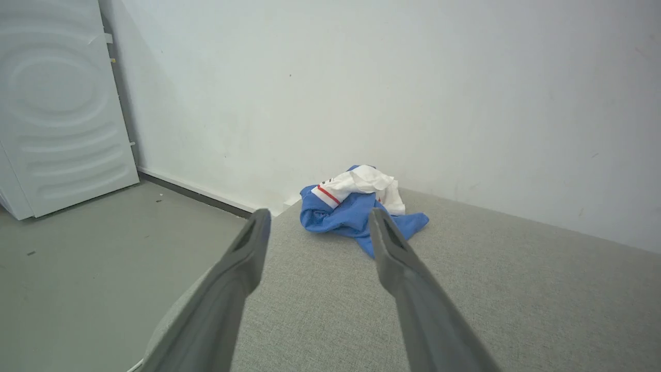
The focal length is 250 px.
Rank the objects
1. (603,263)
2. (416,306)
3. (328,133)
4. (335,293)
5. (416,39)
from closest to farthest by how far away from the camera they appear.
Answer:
(416,306) < (335,293) < (603,263) < (416,39) < (328,133)

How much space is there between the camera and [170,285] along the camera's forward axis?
2.545 ft

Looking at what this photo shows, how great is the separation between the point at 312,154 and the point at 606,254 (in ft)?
2.28

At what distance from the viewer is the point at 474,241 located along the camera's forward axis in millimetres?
370

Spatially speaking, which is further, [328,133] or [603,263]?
[328,133]

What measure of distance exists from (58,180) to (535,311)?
1561mm

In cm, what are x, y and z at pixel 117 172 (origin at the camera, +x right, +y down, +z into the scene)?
(-101.6, -3.5, 122.0)

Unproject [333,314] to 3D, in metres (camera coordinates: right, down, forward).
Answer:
(0.006, 0.141, 0.266)

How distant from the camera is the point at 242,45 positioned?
31.70 inches

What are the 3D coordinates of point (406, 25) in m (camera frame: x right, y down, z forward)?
(0.183, -0.359, 0.587)

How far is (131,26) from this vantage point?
101.2 cm

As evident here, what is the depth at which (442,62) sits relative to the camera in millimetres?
581

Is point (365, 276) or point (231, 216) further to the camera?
point (231, 216)

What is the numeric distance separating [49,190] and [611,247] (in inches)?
68.08

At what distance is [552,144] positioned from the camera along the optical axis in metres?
0.54

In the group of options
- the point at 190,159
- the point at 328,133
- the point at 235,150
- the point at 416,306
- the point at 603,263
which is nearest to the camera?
the point at 416,306

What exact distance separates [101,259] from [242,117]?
0.69 metres

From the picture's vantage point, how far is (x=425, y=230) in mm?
395

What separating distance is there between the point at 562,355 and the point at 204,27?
1.11m

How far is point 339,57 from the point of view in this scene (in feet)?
2.24

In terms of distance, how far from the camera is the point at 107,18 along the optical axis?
1.07 m

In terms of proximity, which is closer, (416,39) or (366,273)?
(366,273)

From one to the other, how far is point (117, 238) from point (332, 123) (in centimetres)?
93.1
